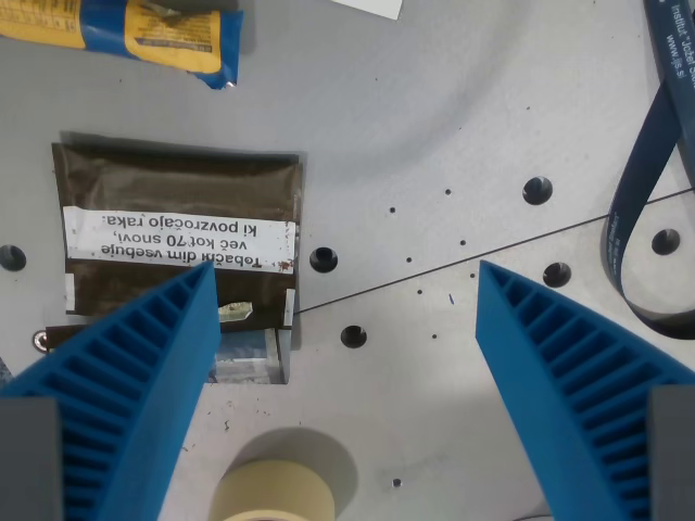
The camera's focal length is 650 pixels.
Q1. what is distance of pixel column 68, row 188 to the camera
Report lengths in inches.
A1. 15.6 inches

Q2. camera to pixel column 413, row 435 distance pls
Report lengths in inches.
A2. 19.1 inches

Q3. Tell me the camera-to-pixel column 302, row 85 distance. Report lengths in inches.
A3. 14.9 inches

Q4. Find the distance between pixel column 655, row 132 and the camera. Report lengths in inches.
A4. 15.4 inches

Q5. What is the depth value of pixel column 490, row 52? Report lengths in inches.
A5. 14.7 inches

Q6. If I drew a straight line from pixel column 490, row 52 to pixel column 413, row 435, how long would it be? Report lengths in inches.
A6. 10.7 inches

